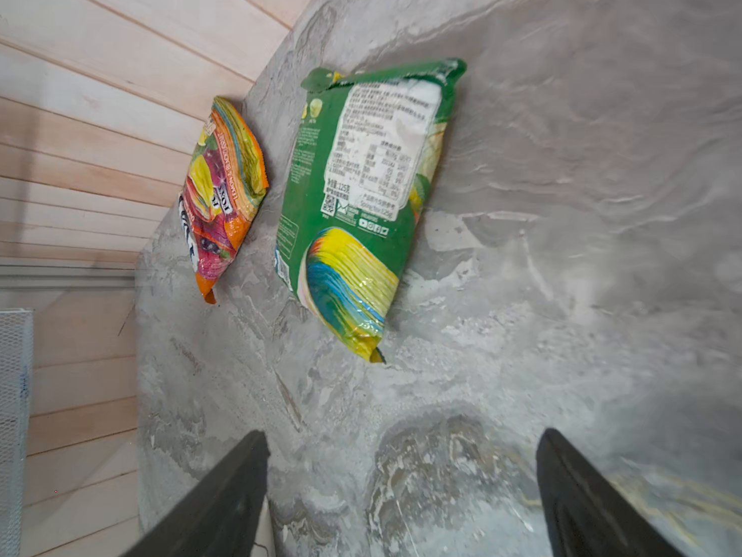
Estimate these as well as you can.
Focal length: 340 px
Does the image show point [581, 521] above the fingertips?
no
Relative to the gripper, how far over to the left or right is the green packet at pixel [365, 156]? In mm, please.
left by 16
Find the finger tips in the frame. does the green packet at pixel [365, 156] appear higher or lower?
higher
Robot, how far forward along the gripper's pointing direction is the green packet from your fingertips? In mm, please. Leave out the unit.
112
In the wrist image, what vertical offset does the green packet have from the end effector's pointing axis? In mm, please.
up by 53
